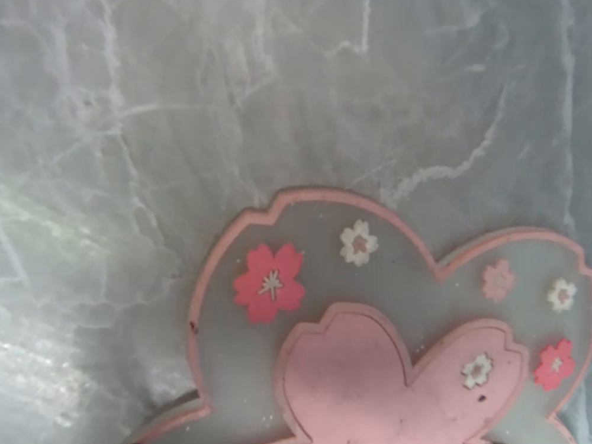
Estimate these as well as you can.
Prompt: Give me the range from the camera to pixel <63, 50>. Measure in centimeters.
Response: Around 7.9 cm.

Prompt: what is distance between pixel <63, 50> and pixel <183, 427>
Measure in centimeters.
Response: I'd say 8.4 cm.

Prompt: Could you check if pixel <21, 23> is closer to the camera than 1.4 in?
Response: no

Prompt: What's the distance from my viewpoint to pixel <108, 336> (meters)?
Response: Maybe 0.092 m.

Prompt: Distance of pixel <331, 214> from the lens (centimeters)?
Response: Roughly 9.6 cm.

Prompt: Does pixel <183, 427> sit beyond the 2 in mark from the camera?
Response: yes

